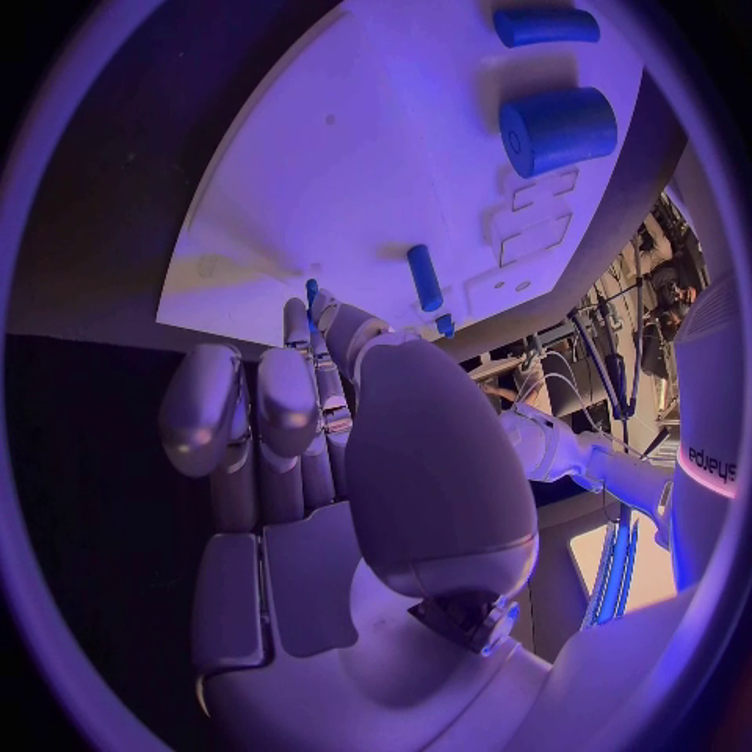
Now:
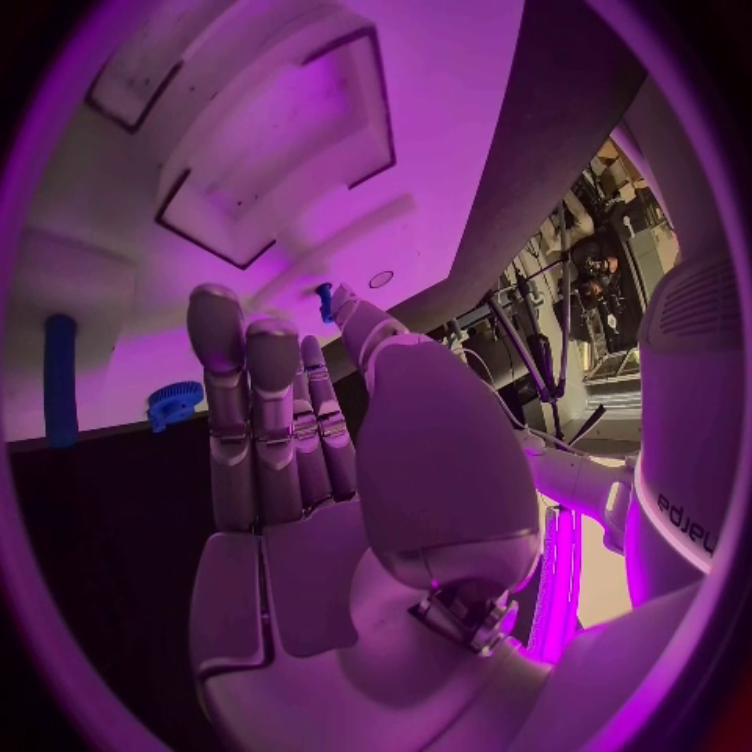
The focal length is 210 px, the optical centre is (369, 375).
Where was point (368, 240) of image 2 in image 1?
[528, 263]
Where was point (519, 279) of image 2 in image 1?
[600, 300]
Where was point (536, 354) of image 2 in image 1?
[612, 373]
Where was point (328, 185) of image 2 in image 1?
[538, 243]
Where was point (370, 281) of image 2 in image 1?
[517, 285]
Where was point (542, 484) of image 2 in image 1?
[610, 480]
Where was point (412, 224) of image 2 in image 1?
[547, 257]
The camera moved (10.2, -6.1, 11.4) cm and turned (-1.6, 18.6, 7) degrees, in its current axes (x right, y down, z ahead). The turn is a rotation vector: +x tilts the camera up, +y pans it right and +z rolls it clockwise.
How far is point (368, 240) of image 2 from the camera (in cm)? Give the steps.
In image 1: (528, 263)
Lens distortion: too large to triangulate
Depth by eye: about 12.3 cm
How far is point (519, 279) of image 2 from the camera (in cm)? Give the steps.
In image 1: (600, 300)
Lens distortion: too large to triangulate
Depth by eye: about 55.1 cm
